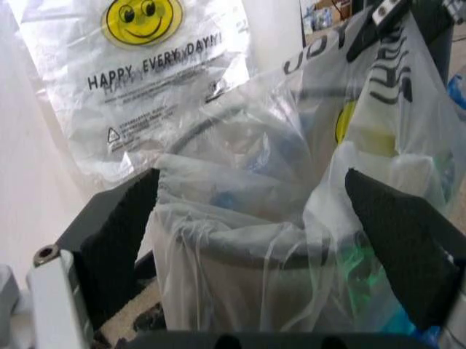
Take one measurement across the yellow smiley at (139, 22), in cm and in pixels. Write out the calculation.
Actual size ≈ 12.2 cm
Opposite edges: (102, 22), (180, 22)
Size in the image = 180 - 102 = 78 px
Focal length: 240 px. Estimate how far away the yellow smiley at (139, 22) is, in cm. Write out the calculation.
Distance from the camera = focal length · actual size / size in the image = 240 · 12.2 / 78 = 37.5 cm
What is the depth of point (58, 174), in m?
0.379
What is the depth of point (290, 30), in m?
0.689
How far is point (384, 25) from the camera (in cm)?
20.5
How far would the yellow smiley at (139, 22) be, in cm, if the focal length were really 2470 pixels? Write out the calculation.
Distance from the camera = focal length · actual size / size in the image = 2470 · 12.2 / 78 = 386.3 cm
